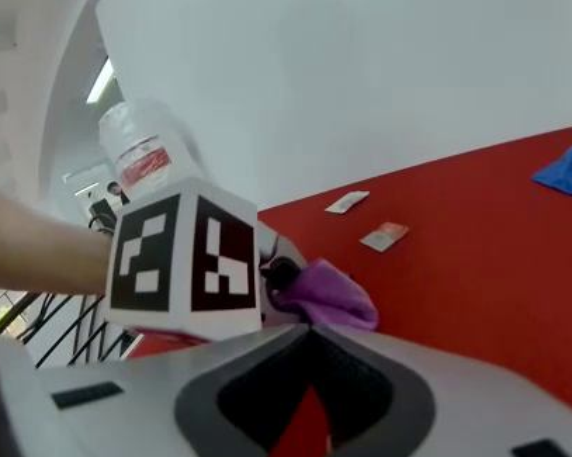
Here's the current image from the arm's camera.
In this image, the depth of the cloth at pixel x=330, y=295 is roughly 20.5 centimeters.
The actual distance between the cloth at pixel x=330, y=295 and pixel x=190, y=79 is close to 85.5 centimeters.
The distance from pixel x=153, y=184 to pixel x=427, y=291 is 73.4 centimeters.
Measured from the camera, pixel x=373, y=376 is 6.2 centimeters away.
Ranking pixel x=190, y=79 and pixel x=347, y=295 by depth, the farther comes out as pixel x=190, y=79.
